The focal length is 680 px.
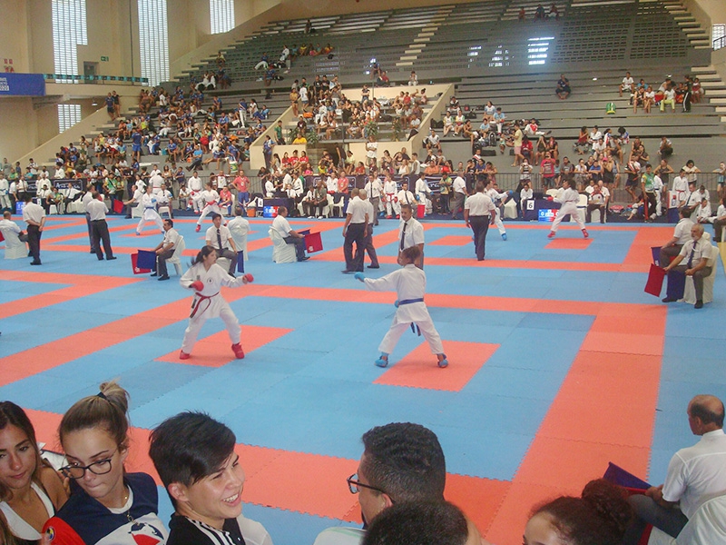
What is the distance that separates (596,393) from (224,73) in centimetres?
3833

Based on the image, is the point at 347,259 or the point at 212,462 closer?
the point at 212,462

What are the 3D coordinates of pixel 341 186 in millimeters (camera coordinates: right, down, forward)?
(-849, -3413, 26969)

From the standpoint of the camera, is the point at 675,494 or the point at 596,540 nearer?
the point at 596,540

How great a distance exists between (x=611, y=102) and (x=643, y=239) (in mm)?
14052

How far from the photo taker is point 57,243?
21.4 meters

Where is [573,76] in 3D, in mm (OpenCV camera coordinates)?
(10452, -9730, 33719)

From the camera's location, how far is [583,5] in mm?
39656

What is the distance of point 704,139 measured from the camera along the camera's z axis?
2669 centimetres

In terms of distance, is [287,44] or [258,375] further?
[287,44]

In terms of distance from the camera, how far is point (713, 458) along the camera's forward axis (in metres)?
4.20

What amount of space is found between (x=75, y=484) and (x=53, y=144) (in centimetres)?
3891

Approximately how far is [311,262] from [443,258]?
3.28 metres

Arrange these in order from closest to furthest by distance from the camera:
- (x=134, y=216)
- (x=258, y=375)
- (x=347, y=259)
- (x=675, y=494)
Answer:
(x=675, y=494), (x=258, y=375), (x=347, y=259), (x=134, y=216)

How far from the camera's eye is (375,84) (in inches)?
1442

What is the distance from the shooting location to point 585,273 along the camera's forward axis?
14438 millimetres

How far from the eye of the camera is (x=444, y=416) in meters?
7.15

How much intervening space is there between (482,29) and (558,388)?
35.4 metres

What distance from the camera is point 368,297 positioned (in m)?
12.9

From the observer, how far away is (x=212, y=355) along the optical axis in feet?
31.4

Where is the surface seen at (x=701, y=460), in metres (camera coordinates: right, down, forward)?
(2.09, 1.16, 4.18)

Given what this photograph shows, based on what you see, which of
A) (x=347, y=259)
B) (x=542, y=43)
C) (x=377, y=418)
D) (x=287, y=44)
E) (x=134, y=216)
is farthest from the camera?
(x=287, y=44)

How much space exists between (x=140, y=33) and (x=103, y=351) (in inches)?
1446
